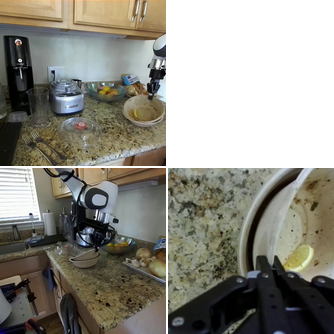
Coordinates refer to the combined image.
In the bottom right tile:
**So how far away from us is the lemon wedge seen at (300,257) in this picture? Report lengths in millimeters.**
270 millimeters

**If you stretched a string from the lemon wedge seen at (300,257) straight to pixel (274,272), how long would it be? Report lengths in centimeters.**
12.8 centimeters

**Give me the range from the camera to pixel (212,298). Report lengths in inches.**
4.0 inches

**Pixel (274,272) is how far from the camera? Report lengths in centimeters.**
15.3 centimeters

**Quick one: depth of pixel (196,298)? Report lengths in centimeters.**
10.0 centimeters

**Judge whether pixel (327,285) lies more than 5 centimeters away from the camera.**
Yes

